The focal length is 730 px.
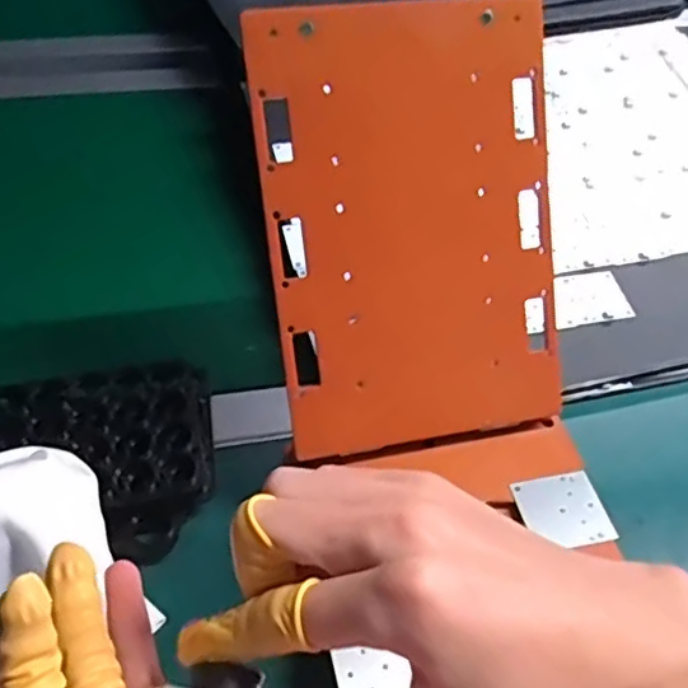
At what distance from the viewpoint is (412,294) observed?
16.06 inches

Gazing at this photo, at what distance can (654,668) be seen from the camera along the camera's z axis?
0.219 meters

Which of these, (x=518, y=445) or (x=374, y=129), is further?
(x=518, y=445)

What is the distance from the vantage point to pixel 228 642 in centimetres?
22.0

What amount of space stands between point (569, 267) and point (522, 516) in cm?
22.7

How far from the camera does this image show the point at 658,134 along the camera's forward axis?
2.112ft

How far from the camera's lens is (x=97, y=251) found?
0.780m

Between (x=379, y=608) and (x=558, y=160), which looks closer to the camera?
(x=379, y=608)

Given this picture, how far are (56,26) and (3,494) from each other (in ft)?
3.206

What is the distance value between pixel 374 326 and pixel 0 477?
0.200 meters

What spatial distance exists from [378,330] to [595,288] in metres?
0.220

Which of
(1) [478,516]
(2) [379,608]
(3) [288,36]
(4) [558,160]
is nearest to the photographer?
(2) [379,608]

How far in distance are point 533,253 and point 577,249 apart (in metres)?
0.164

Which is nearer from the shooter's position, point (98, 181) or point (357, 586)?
point (357, 586)

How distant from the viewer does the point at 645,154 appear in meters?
0.625

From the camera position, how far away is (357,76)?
1.237 feet

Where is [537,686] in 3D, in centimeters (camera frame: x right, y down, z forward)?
(5.4, 9.6, 20.2)

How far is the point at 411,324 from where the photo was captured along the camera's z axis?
1.345ft

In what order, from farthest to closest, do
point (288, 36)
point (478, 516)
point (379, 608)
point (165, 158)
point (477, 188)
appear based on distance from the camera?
point (165, 158), point (477, 188), point (288, 36), point (478, 516), point (379, 608)

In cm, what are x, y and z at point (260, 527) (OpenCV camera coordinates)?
(-2.5, 5.5, 21.7)

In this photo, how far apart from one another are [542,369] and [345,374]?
118 mm

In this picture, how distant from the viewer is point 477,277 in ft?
1.351

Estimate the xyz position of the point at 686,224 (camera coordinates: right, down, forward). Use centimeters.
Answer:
(27.3, -9.5, 58.4)
